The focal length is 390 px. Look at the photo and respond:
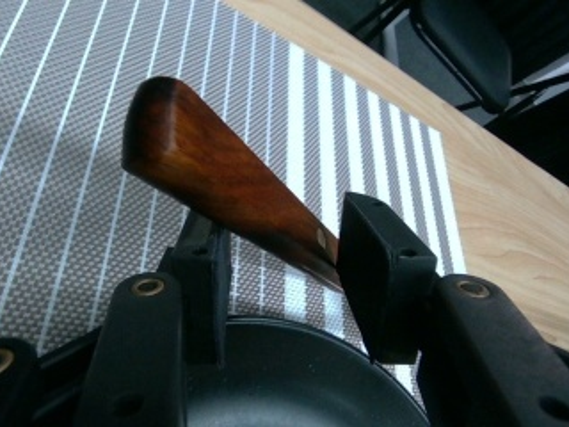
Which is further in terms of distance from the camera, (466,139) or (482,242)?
(466,139)

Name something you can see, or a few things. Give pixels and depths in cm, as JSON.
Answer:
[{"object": "striped placemat", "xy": [8, 178], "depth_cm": 11.5}]

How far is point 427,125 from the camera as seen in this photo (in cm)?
30.9

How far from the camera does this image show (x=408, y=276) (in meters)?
0.078

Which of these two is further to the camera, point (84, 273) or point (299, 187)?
point (299, 187)

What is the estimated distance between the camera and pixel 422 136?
296 millimetres

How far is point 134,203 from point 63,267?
34mm

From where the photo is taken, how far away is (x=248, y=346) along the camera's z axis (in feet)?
0.410

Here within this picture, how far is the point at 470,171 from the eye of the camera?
1.070ft

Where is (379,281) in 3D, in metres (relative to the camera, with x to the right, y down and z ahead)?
(0.020, 0.014, 0.083)

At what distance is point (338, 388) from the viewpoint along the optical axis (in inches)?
5.81

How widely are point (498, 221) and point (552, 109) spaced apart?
1279mm

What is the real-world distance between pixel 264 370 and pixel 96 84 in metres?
0.126

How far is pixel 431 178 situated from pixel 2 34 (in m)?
0.258

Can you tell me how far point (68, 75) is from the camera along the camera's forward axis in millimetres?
139

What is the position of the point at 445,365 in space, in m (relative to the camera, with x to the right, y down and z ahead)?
(0.028, 0.027, 0.071)

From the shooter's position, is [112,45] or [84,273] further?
[112,45]

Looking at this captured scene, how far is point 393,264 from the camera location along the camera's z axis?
78 mm
